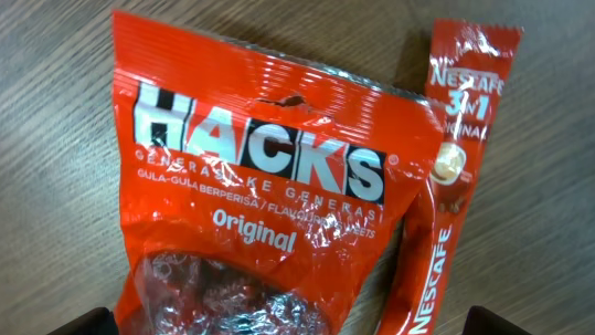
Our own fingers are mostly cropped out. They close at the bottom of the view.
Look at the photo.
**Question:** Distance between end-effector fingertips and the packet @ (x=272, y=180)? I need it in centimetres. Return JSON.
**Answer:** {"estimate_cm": 4.6}

